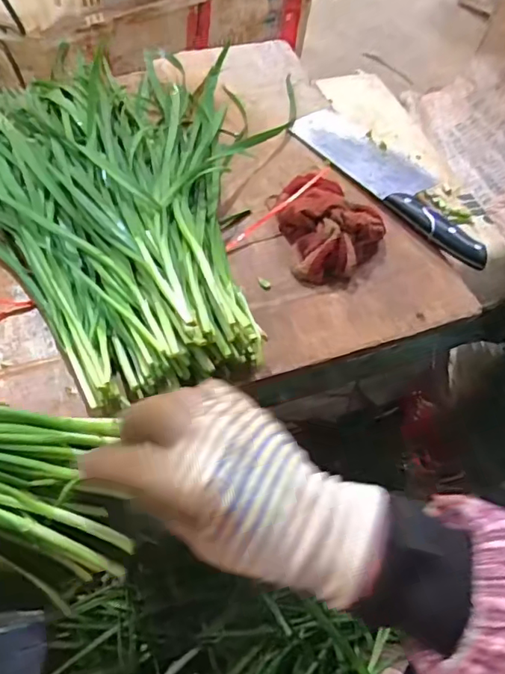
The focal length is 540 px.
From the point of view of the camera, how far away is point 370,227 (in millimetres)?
514

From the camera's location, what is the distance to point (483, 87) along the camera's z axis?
4.366 feet

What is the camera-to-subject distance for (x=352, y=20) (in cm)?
173.8

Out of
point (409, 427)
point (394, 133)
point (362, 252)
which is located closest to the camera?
point (362, 252)

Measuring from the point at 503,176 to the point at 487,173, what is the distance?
41 mm

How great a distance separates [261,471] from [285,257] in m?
0.299

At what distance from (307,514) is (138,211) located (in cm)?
30.4

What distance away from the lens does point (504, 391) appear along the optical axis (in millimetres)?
720

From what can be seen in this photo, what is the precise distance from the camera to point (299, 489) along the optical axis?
286 mm

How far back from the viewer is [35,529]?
30.9 cm

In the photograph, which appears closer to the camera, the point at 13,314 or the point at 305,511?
the point at 305,511

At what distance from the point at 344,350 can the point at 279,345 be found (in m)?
0.058

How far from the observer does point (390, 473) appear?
0.799 m

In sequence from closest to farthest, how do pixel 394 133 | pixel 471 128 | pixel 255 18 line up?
pixel 394 133 → pixel 255 18 → pixel 471 128

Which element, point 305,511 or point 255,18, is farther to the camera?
point 255,18

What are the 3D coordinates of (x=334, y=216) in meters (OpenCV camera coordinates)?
(0.078, -0.115, 0.512)

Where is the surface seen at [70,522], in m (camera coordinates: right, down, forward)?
(-0.107, 0.109, 0.314)

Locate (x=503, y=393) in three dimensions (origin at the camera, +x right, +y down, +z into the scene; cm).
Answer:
(33.9, 7.6, 72.5)

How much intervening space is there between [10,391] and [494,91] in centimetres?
133.4

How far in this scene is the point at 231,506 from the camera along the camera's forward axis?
26.4 cm

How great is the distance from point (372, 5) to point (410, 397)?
4.934ft

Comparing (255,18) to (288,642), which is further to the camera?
(255,18)

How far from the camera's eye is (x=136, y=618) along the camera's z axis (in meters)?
0.622
